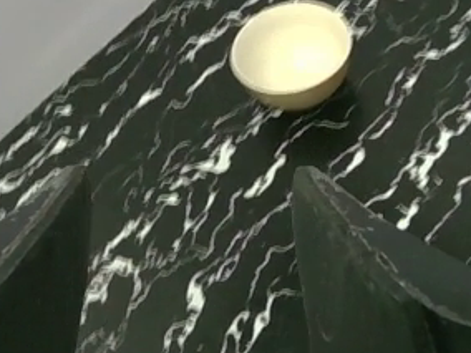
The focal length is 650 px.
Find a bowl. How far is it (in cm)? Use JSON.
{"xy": [289, 57], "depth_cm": 65.6}
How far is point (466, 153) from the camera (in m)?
0.565
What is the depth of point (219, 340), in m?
0.530
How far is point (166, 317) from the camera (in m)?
0.557
